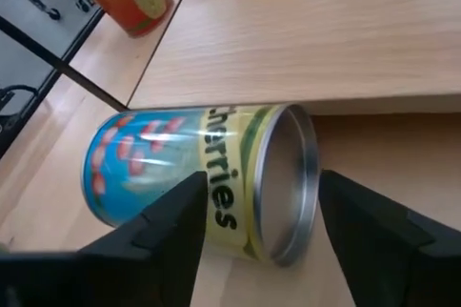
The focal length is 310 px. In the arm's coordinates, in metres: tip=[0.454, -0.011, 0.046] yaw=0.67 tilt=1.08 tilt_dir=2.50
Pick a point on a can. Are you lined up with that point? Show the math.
Can: at (250, 144)
Where the gripper would land if it went straight down: (270, 188)
Error right in the image ≈ -0.001 m
Error up in the image ≈ 0.010 m
Image right, in the arm's axes = (cos(yaw), sin(yaw)) = (cos(0.67), sin(0.67)) = (0.784, 0.621)
Image up, in the arm's axes = (-sin(yaw), cos(yaw)) = (-0.621, 0.784)
Move = error right × image right + error up × image up = -0.001 × (0.784, 0.621) + 0.010 × (-0.621, 0.784) = (-0.007, 0.007) m
Target = tip + move = (0.454, -0.011) + (-0.007, 0.007) = (0.447, -0.004) m
Distance to move = √((-0.007)² + 0.007²) = 0.010 m
Lined up (within 0.02 m)? 0.010 < 0.02, so yes
